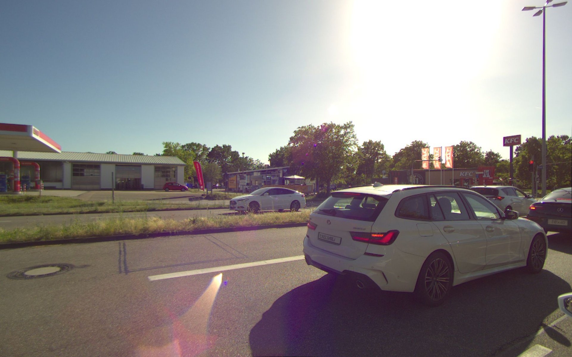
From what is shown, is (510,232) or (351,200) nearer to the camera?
(351,200)

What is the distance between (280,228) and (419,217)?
577 centimetres

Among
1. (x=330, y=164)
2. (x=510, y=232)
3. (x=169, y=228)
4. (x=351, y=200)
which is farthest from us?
(x=330, y=164)

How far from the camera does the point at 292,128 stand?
1365 inches

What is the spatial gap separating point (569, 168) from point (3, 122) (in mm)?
93385

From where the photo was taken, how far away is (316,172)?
32.6 m

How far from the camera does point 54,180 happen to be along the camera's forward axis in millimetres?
45425

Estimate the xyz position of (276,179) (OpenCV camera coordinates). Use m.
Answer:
(-1.83, -0.15, 44.11)

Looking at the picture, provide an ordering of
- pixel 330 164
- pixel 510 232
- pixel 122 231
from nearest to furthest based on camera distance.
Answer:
pixel 510 232 → pixel 122 231 → pixel 330 164

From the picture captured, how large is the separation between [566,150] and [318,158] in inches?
2665

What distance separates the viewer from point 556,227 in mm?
7642

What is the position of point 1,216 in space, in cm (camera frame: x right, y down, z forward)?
(-1362, 165, 1395)

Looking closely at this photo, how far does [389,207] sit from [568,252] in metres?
5.75

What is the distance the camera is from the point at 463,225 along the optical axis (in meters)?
3.98

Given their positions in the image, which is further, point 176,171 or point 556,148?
point 556,148

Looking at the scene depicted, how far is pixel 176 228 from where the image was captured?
8.15 meters

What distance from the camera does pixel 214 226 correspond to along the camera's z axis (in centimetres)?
869

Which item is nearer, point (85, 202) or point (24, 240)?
point (24, 240)

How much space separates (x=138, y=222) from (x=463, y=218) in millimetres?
7773

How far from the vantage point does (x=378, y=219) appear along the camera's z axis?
11.2 feet

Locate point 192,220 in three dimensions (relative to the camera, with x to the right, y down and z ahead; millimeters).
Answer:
(-2890, 1169, 8832)

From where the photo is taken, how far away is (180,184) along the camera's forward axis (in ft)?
161

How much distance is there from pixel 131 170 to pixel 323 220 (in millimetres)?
54784
